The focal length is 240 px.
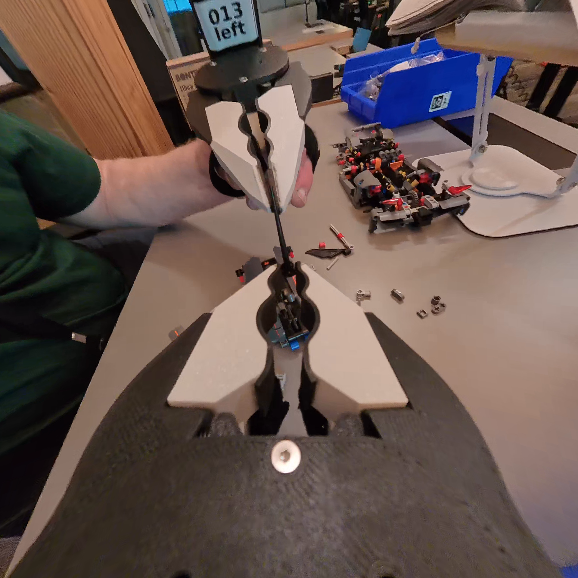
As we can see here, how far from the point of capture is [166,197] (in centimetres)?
33.5

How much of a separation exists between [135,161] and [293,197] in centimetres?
28.2

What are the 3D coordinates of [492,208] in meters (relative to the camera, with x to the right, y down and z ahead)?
(0.275, -0.109, 0.329)

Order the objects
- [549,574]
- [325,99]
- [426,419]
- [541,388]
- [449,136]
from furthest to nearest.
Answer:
1. [325,99]
2. [449,136]
3. [541,388]
4. [426,419]
5. [549,574]

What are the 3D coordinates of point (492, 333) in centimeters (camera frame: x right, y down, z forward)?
(18.9, 4.1, 22.5)

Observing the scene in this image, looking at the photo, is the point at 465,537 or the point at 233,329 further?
the point at 233,329

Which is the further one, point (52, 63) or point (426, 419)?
point (52, 63)

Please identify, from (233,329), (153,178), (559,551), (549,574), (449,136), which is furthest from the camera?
(449,136)

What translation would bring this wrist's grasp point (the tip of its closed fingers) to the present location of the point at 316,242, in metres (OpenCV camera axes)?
(0.038, -0.050, 0.189)

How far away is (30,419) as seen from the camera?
9.15 inches

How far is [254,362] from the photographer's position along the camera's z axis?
0.074 m

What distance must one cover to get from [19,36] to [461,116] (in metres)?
0.958

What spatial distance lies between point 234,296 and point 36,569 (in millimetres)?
78

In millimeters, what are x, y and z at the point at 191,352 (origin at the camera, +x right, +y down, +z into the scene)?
(-31, 20, 77)

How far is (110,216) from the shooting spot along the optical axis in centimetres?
37.5

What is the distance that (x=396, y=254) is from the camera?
1.003 ft

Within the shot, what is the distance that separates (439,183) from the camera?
0.380 metres

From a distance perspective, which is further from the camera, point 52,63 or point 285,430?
point 52,63

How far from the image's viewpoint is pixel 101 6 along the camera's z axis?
560 mm

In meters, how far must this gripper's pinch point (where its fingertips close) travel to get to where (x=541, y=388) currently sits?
0.223

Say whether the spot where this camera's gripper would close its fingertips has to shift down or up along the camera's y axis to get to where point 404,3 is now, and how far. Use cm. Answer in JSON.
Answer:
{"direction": "up", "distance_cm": 38.1}

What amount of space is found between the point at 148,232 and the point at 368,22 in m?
4.812

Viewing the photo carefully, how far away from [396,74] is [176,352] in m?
0.622

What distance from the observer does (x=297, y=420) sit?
0.667ft

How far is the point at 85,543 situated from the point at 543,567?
7.5 cm

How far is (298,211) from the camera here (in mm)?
396

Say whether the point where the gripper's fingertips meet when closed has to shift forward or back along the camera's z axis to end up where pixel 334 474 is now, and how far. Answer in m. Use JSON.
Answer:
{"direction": "back", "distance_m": 0.106}
